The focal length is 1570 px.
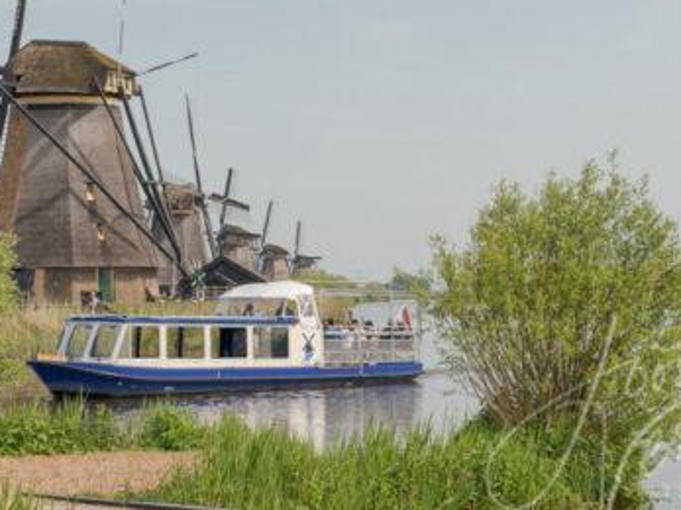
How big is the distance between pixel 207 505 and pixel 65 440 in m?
6.25

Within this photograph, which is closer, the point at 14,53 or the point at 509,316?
the point at 509,316

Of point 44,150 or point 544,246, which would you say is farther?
point 44,150

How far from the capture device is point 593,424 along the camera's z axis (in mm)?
18161

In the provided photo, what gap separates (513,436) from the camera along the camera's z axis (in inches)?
691

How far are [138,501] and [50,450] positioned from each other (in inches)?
255

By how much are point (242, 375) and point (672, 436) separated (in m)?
24.4

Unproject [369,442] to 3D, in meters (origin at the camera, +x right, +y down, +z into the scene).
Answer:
(0.29, 1.86, 15.67)

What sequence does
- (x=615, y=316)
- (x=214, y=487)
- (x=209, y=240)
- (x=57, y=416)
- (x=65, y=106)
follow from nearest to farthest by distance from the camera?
1. (x=214, y=487)
2. (x=615, y=316)
3. (x=57, y=416)
4. (x=65, y=106)
5. (x=209, y=240)

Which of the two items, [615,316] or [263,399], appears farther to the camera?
[263,399]

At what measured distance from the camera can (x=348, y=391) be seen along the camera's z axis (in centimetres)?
4399

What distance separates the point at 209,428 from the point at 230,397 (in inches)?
845

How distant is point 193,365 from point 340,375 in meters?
5.82

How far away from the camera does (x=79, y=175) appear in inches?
2082

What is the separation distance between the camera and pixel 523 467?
655 inches

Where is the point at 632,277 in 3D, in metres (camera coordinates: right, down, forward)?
(3.37, 0.26, 18.17)

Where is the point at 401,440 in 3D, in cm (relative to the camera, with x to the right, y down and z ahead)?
(65, 199, 1697)

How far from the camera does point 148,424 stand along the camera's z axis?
21347 millimetres

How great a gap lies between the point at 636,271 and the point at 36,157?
3717 centimetres

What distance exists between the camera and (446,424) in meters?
18.2

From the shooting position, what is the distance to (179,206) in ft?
233

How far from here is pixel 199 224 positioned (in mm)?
73972

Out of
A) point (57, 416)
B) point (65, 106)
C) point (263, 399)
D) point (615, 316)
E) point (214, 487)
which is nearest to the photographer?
point (214, 487)
